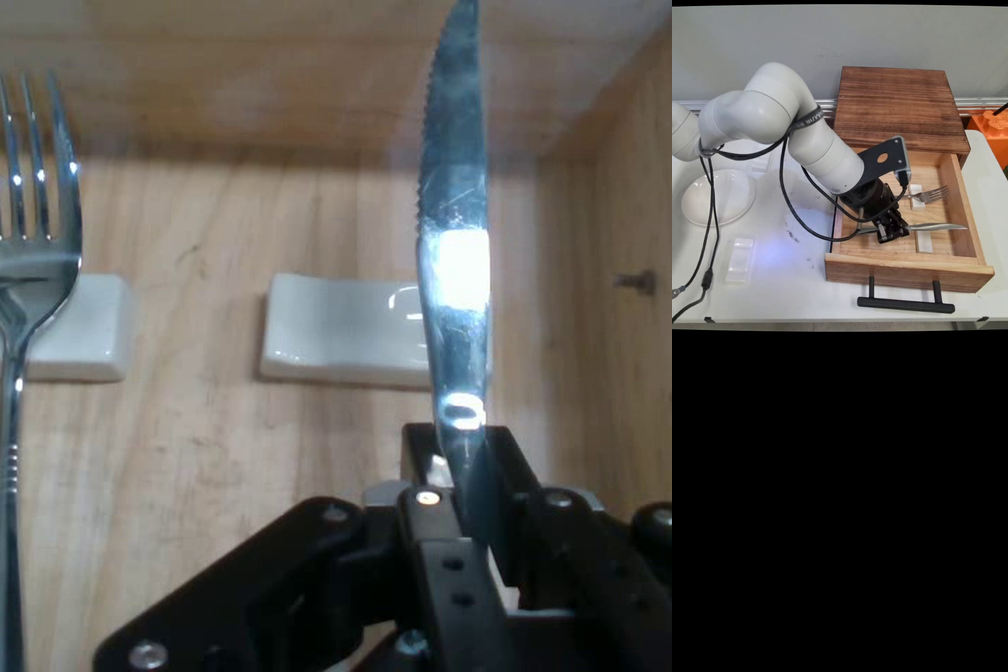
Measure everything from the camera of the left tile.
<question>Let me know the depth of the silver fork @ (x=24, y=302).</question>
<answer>Maybe 10.7 in.</answer>
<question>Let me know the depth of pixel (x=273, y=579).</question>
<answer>Maybe 4.7 in.</answer>
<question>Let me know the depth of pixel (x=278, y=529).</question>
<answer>Maybe 5.2 in.</answer>
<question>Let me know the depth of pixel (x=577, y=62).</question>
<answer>Maybe 10.9 in.</answer>
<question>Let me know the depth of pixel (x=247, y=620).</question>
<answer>Maybe 4.3 in.</answer>
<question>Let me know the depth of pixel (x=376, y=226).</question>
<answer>Maybe 12.3 in.</answer>
